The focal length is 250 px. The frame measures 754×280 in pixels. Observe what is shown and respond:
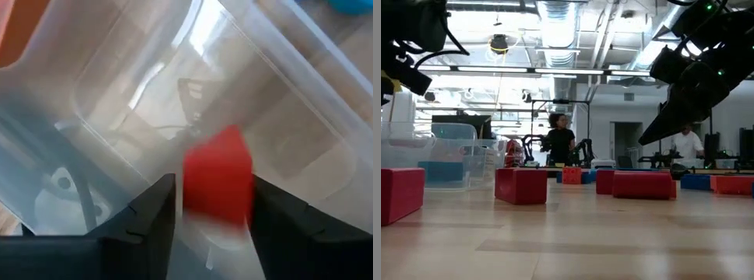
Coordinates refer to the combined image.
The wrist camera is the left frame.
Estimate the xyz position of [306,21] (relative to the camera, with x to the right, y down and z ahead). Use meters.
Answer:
(0.064, -0.063, 0.134)

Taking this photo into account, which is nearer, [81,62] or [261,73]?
[261,73]

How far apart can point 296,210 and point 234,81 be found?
0.10 m

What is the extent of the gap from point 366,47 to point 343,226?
0.11 meters

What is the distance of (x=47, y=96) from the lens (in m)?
0.18

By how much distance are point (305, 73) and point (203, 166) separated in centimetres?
9.4

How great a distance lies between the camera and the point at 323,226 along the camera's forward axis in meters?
0.06

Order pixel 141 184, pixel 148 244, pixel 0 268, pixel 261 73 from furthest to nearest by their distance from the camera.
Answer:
pixel 141 184 > pixel 261 73 > pixel 148 244 > pixel 0 268

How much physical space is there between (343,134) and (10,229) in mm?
301

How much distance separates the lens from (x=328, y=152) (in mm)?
157

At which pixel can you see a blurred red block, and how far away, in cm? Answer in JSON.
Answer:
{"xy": [217, 178], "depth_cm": 9.1}

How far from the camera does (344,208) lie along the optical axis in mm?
168

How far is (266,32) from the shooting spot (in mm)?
141

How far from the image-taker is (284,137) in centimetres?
16.1

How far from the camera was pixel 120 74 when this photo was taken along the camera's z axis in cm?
17.2

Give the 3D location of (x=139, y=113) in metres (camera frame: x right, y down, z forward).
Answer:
(-0.034, -0.019, 0.180)

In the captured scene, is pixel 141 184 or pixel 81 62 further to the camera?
pixel 141 184

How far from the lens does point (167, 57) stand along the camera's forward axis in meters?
0.16
